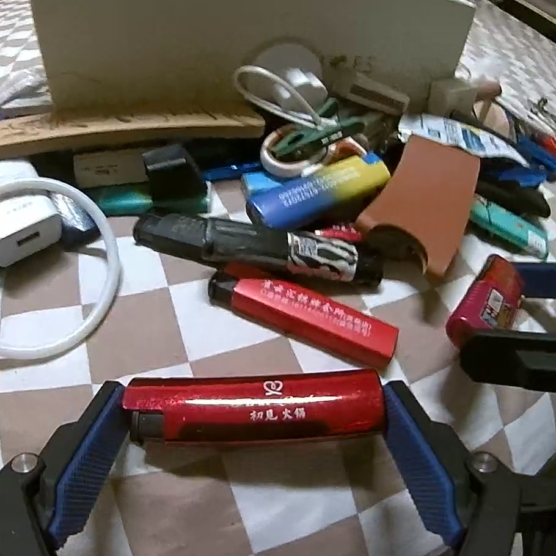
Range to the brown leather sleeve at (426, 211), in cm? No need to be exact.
16
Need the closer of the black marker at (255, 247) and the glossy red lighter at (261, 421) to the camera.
glossy red lighter
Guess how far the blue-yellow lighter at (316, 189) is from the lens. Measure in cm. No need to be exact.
17
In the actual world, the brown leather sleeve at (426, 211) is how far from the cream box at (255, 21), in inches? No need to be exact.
5
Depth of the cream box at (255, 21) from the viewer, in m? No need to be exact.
0.17
